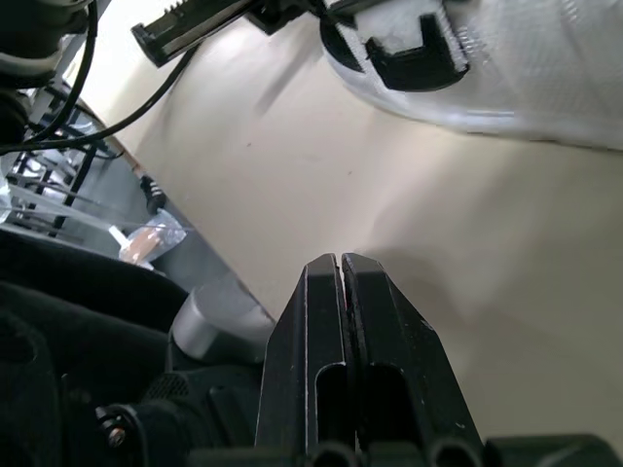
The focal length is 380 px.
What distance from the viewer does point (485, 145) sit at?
114 millimetres

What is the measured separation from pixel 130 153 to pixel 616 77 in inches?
10.94

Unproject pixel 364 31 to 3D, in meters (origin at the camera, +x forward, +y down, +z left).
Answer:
(0.100, -0.055, -0.014)

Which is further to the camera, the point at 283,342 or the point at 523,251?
the point at 523,251

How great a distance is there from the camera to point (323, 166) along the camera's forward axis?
0.495 ft

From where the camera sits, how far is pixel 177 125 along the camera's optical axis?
24.3cm

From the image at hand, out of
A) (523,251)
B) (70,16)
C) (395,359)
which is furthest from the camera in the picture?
(70,16)

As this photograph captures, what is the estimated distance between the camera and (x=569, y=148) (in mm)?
99

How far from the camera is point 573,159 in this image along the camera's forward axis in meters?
0.098

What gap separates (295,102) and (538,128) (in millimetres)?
110

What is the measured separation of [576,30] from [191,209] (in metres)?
0.173

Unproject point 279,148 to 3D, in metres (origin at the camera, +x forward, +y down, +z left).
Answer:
(0.172, -0.041, 0.014)

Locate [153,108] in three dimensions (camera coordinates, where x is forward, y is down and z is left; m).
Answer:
(0.273, -0.094, 0.114)

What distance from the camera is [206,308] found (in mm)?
340

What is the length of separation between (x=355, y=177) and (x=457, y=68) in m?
0.054

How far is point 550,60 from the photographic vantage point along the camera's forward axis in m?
0.077

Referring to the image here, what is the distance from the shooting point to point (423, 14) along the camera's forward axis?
0.085 metres

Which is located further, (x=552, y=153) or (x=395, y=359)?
(x=552, y=153)

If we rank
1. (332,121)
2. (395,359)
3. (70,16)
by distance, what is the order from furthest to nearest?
(70,16) > (332,121) > (395,359)

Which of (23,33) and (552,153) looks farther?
(23,33)

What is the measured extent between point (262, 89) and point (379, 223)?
113 mm

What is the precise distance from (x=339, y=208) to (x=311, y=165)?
0.089ft

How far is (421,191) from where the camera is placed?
122 millimetres
